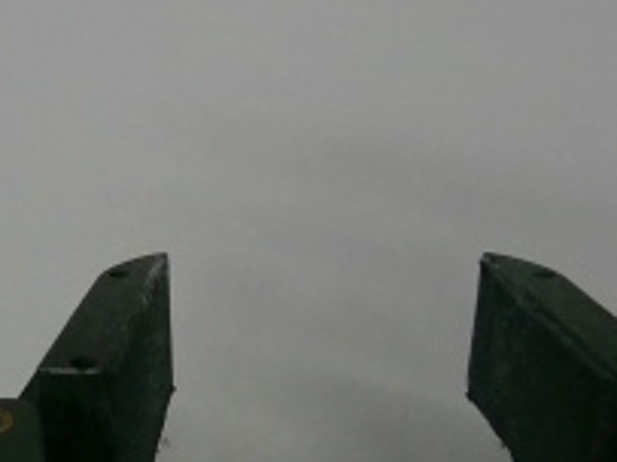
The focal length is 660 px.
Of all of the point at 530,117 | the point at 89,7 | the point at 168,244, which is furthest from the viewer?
the point at 89,7

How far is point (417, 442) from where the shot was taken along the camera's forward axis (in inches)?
4.88

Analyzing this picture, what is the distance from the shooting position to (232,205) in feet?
0.515

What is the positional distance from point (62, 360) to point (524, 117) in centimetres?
14.2

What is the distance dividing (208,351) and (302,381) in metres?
0.020

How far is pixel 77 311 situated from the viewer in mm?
81

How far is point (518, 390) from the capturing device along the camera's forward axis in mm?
86

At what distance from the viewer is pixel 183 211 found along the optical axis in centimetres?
15.6

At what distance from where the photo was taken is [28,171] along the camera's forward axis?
16.3 centimetres

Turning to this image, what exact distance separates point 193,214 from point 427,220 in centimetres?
5.5

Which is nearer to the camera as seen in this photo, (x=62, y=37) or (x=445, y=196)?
(x=445, y=196)

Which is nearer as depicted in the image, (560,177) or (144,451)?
(144,451)

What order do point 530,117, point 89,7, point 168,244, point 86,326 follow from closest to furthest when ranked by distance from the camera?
point 86,326
point 168,244
point 530,117
point 89,7

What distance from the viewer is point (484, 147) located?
17.0 cm

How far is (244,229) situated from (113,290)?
0.067 m

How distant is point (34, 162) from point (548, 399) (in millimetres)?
135

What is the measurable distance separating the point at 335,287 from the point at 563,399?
0.238 ft

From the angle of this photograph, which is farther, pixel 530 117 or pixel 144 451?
pixel 530 117

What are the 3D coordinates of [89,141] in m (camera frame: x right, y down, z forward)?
(-0.057, -0.023, 0.169)

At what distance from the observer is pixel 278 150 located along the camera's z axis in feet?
0.551

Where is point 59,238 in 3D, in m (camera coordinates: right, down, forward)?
(-0.058, 0.002, 0.151)

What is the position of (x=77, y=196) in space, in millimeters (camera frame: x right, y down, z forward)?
(-56, -8, 158)

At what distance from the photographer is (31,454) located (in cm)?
5.9
